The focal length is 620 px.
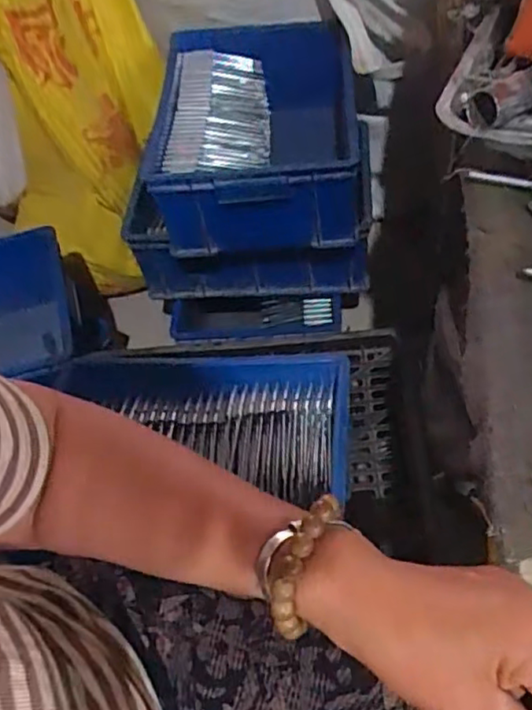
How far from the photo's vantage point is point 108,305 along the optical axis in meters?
1.408

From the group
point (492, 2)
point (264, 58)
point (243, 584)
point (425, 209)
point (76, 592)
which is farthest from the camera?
point (425, 209)

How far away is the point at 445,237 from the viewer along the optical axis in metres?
1.328

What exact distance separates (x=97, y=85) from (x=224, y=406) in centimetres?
67.0

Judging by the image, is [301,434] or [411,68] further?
[411,68]

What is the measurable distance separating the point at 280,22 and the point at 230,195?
0.397m

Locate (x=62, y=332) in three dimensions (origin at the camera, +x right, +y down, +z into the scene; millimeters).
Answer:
(-361, -34, 1164)

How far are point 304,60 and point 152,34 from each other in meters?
0.385

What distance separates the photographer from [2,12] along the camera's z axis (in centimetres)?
91.7

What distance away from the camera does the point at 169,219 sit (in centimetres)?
94.1

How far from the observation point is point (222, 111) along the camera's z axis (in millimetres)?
1013

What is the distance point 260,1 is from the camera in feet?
3.550

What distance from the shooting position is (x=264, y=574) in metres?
0.301

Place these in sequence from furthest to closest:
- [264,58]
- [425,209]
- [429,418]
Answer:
[425,209]
[264,58]
[429,418]

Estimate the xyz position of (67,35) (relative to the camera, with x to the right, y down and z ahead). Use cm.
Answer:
(-30.1, -48.5, 105.5)

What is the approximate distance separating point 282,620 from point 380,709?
137 mm

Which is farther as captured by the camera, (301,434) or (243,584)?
(301,434)

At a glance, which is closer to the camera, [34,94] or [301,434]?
[301,434]

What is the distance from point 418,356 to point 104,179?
0.647 metres

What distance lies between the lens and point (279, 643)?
408mm

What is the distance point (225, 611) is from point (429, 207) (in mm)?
1048

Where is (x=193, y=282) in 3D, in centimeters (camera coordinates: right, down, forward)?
(-12.3, -12.2, 112.1)

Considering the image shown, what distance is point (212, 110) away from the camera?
1.006 metres
